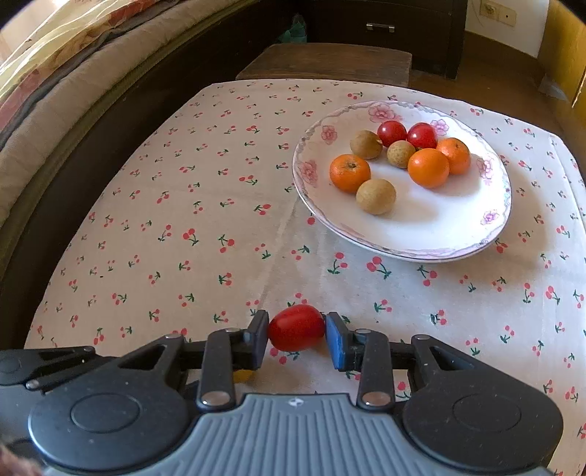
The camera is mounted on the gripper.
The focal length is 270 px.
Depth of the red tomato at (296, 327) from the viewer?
The red tomato at (296, 327) sits about 0.135 m away.
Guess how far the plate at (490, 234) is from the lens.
0.153 m or so.
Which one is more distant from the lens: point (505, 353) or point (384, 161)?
Farther: point (384, 161)
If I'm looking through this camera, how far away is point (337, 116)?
Its depth is about 0.239 m.
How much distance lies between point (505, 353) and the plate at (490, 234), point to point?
My estimate is 0.087 m.
